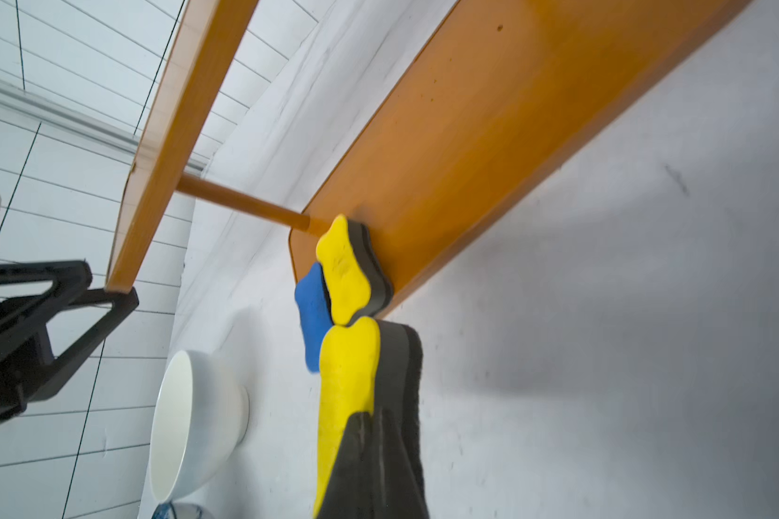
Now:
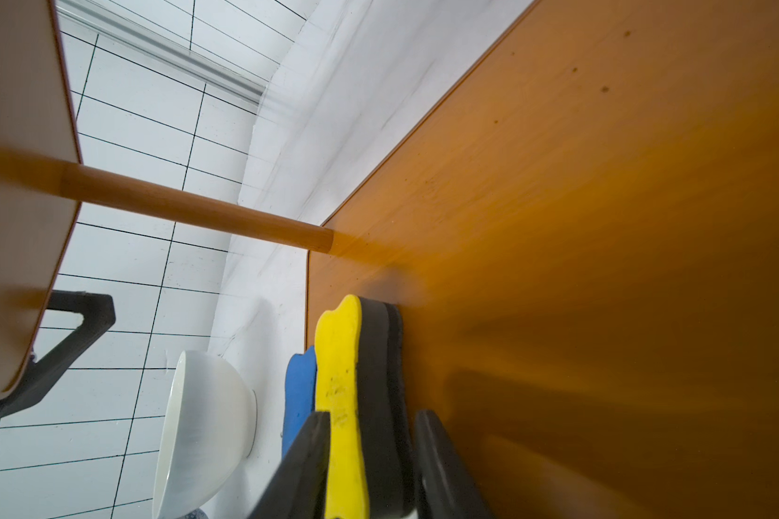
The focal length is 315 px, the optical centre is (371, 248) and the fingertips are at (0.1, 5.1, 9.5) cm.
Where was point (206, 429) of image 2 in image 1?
[210, 413]
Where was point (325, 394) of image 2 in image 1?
[333, 273]
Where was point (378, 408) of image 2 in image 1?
[365, 260]
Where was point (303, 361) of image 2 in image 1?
[308, 278]
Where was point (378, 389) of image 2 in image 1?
[363, 253]
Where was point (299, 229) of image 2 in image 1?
[289, 213]
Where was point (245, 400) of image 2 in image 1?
[238, 392]
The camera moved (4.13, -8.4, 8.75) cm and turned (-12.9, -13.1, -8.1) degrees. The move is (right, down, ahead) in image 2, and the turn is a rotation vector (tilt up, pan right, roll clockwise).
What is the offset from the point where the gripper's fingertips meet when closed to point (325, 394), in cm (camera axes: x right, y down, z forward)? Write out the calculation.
In image 1: (333, 273)
Lens distortion: small
Corrected for the turn = (333, 273) rotated by (12.9, 13.1, 8.1) degrees = (407, 201)
Parallax in y = 201 − 394 = -193 px
Pixels from centre = 201 − 248 = -47 px
Depth = (focal length × move down − pixels from centre × move ahead) ÷ parallax = (315 × (-8.4) − (-47) × 8.75) ÷ (-193) = (-2646 − (-411.25)) ÷ (-193) = -2234.75 ÷ (-193) = 11.6 cm
Right of the camera ≈ -1.7 cm
Down from the camera ≈ 5.0 cm
Offset = (right, down, depth) − fingertips = (-1.7, 5.0, 11.6) − (0.1, 5.1, 9.5) = (-1.8, -0.1, 2.1) cm
Between the fingers? no
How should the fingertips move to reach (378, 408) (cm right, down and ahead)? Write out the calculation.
In image 1: (365, 260)
Lens distortion: small
Corrected for the turn = (365, 260) rotated by (12.9, 13.1, 8.1) degrees = (442, 192)
Parallax in y = 192 − 408 = -216 px
Pixels from centre = 192 − 248 = -56 px
Depth = (focal length × move down − pixels from centre × move ahead) ÷ parallax = (315 × (-8.4) − (-56) × 8.75) ÷ (-216) = (-2646 − (-490)) ÷ (-216) = -2156 ÷ (-216) = 10.0 cm
Right of the camera ≈ 0.2 cm
Down from the camera ≈ 4.7 cm
Offset = (right, down, depth) − fingertips = (0.2, 4.7, 10.0) − (0.1, 5.1, 9.5) = (0.1, -0.4, 0.5) cm
Between the fingers? maybe
